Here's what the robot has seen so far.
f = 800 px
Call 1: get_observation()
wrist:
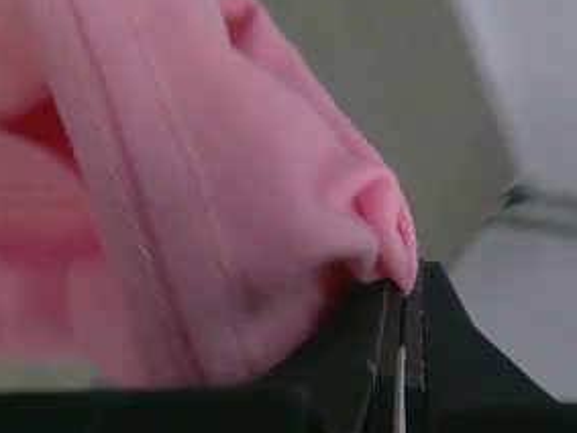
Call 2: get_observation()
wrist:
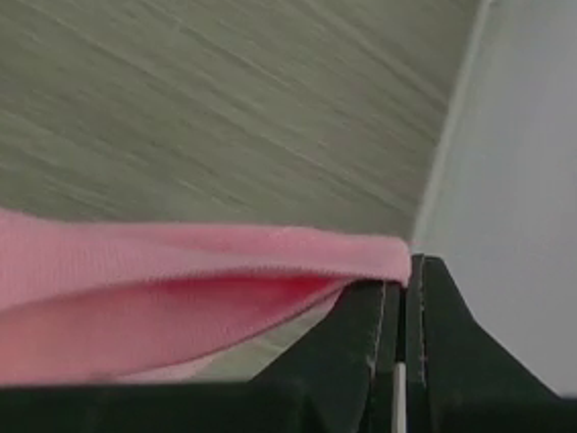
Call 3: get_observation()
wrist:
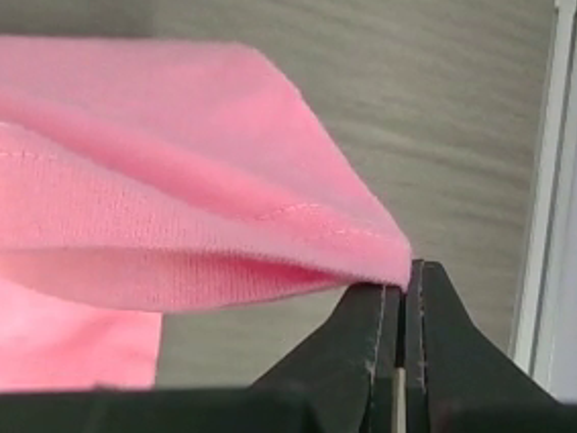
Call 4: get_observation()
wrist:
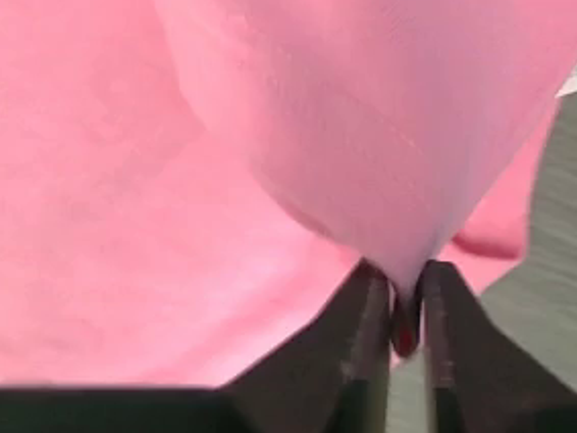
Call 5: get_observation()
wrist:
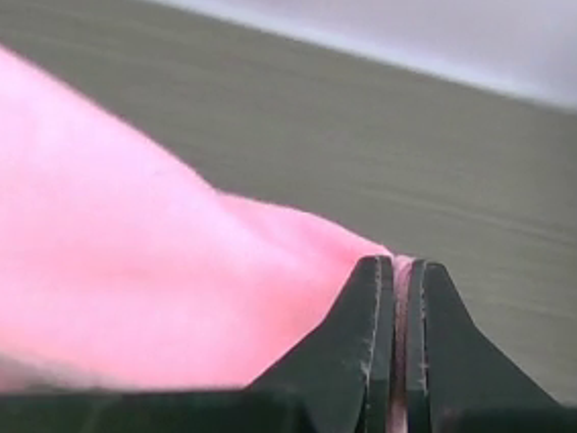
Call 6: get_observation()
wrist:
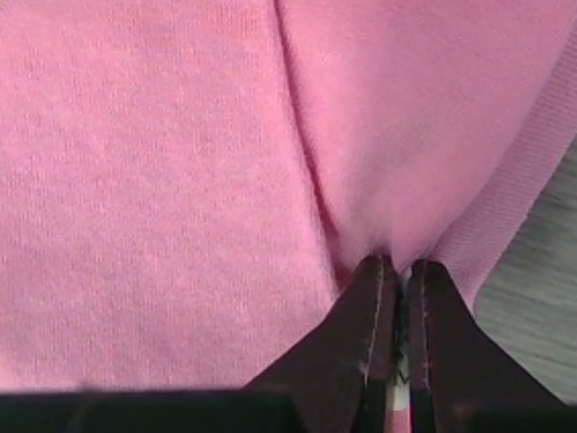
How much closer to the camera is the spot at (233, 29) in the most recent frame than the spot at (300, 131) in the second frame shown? 29.1 cm
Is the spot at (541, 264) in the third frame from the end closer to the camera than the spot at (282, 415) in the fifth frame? nope
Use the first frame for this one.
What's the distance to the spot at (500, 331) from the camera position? 57.7 cm
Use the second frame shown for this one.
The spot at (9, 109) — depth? 34.3 cm
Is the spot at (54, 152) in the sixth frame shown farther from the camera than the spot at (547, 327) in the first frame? nope
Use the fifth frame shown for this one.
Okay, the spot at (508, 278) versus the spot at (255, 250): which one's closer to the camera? the spot at (255, 250)
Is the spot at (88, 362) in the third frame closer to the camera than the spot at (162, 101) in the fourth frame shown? nope
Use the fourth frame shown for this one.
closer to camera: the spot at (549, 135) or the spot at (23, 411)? the spot at (23, 411)
